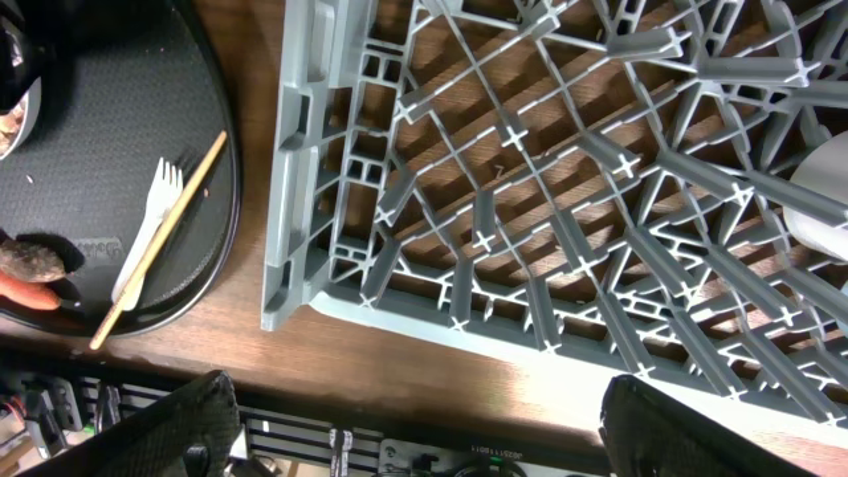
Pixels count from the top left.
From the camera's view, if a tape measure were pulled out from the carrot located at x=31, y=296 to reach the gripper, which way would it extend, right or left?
right

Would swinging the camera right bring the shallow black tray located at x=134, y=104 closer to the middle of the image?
no

